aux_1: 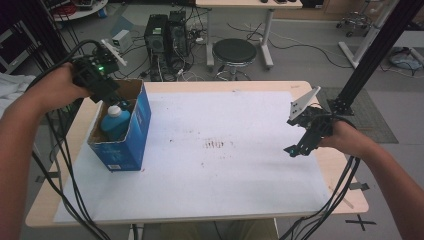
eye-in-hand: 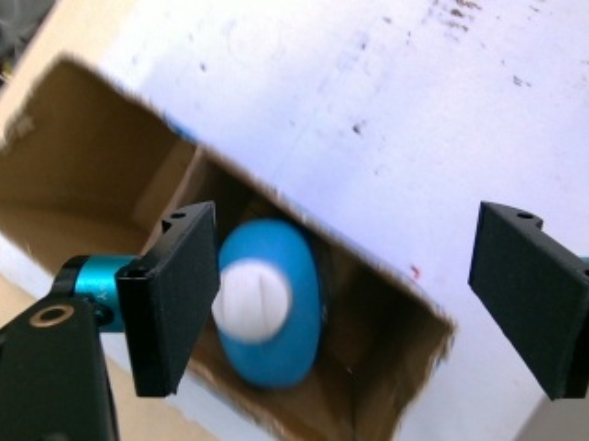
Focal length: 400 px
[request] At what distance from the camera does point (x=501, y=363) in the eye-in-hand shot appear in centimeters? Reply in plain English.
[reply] It's 33.0 cm away.
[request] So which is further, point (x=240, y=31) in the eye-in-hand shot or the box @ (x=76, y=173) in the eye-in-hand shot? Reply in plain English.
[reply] Point (x=240, y=31) in the eye-in-hand shot is more distant.
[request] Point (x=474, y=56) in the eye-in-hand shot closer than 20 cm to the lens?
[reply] No
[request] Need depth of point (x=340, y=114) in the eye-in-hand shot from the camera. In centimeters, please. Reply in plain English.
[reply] I'd say 35.6 cm.
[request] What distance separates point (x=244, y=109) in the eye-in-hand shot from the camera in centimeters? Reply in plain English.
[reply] Approximately 36.9 cm.
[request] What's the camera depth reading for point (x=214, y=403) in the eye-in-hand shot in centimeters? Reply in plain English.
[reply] It's 36.5 cm away.
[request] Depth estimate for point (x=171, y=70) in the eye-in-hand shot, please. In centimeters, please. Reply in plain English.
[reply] Its depth is about 38.0 cm.
